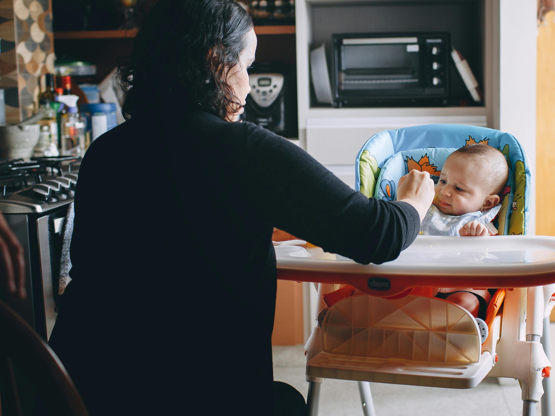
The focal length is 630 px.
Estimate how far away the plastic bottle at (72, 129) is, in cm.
251.8
